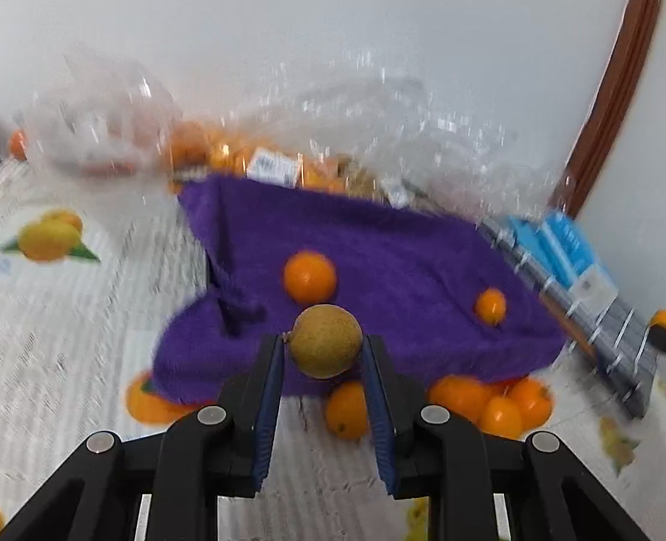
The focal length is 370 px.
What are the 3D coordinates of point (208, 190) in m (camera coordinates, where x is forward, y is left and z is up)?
(0.303, 0.108, 0.069)

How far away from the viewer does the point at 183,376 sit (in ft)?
0.596

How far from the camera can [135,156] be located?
0.283 meters

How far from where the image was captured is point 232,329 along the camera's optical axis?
8.67 inches

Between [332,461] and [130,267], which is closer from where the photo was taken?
[332,461]

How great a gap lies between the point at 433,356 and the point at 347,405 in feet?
0.238

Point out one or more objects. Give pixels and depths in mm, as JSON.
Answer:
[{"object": "purple towel", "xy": [406, 255], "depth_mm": 390}, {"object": "tablecloth", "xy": [26, 333], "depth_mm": 169}, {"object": "small brownish-yellow round fruit", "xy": [325, 333], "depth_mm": 117}]

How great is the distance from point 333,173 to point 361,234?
9.7 centimetres

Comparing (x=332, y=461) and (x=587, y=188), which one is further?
(x=587, y=188)

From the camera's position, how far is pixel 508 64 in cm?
50.6

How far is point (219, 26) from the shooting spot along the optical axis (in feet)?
1.236

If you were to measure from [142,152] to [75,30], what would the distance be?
266 millimetres

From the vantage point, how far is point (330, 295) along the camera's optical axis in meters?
0.280

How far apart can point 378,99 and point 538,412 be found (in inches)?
17.04

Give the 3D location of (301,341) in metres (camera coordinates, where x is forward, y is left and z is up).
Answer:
(0.117, 0.010, -0.023)

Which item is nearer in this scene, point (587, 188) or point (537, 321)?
point (537, 321)

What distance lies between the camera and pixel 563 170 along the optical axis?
69.0 centimetres

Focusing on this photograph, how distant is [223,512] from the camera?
146mm
